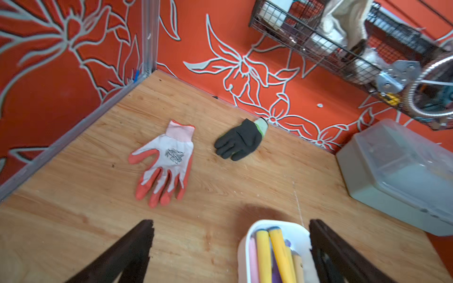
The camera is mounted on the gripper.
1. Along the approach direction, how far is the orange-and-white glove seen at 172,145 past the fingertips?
10.3 inches
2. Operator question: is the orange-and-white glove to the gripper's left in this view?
yes
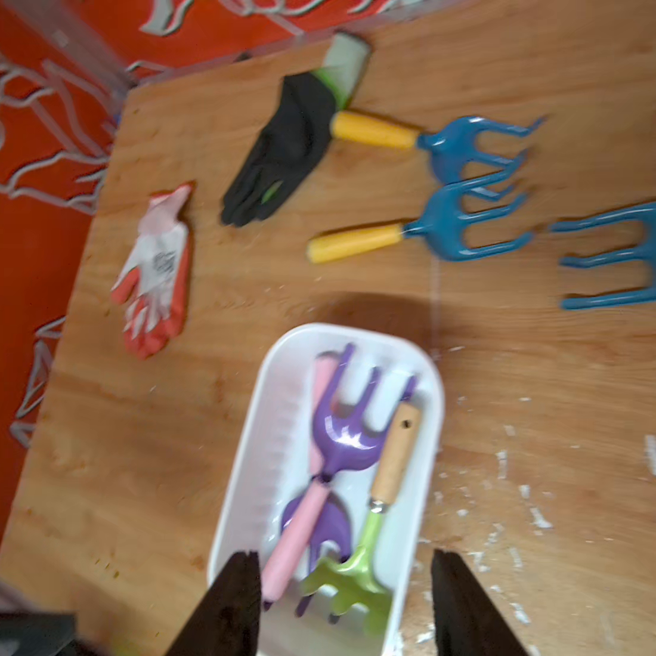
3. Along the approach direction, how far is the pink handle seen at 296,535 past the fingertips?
7.2 inches
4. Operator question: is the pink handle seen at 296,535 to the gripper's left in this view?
yes
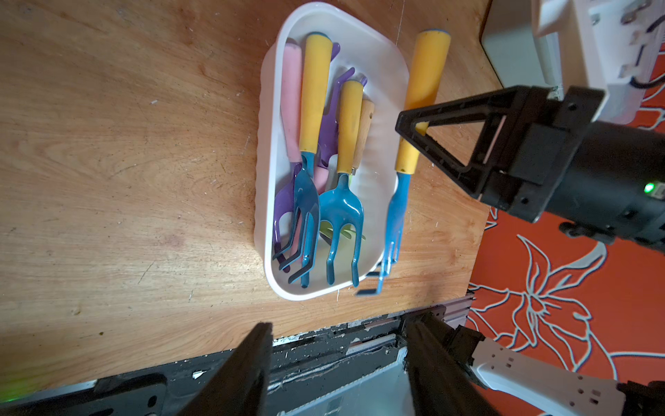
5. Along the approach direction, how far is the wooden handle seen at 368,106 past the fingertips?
9.4 inches
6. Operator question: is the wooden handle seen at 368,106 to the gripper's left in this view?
no
